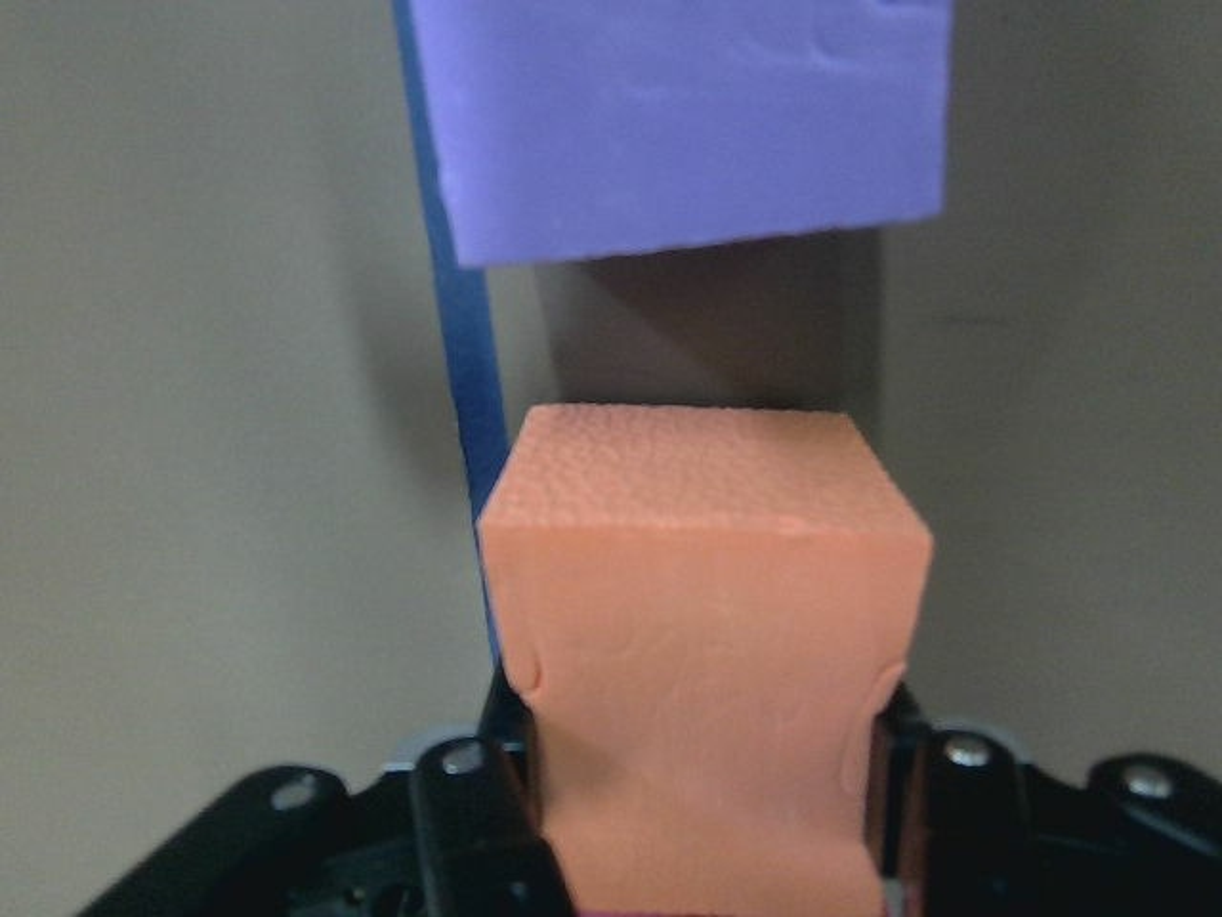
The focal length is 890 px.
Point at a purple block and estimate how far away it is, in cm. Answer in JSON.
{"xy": [604, 125], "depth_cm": 8.8}
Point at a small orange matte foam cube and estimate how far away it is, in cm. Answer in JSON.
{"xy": [707, 572], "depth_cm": 11.9}
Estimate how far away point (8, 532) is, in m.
0.19
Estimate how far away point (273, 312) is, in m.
0.18
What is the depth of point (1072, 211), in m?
0.16
